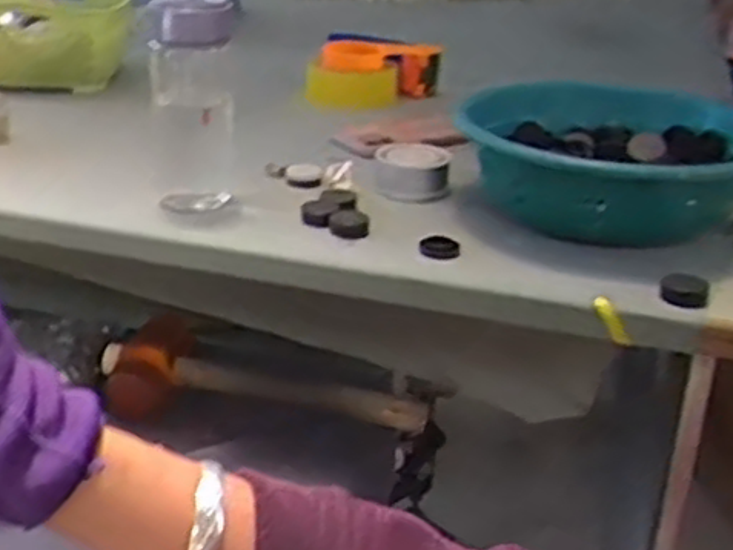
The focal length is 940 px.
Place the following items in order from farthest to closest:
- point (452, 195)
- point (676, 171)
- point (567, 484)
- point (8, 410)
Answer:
point (567, 484) → point (452, 195) → point (676, 171) → point (8, 410)

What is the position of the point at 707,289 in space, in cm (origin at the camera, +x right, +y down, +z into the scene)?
(23.7, 1.0, 67.4)

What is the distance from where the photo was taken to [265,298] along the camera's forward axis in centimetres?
80.6

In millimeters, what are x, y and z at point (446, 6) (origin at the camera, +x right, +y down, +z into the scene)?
(168, -567, 2010)

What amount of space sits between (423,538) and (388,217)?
0.45 m

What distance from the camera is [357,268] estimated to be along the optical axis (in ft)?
2.37

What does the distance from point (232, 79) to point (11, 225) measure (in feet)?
0.75

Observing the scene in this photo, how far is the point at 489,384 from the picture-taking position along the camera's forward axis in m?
0.88

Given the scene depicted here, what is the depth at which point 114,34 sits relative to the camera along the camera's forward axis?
1139mm

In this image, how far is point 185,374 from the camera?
0.84 meters

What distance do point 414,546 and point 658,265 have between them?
0.46m

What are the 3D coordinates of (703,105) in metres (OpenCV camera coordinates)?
(0.295, -0.149, 0.852)

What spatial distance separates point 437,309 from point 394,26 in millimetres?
1465

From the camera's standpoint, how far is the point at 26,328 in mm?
887

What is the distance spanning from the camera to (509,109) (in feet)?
2.90

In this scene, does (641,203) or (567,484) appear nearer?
(641,203)

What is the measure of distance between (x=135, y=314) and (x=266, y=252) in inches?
13.22

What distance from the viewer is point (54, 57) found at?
1.15 meters

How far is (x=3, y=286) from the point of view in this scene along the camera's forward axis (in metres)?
1.02

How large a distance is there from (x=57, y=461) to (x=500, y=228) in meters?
0.53

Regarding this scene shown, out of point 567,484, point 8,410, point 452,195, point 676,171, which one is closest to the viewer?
point 8,410

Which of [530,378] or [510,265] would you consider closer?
[510,265]

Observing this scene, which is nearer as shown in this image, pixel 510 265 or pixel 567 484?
pixel 510 265
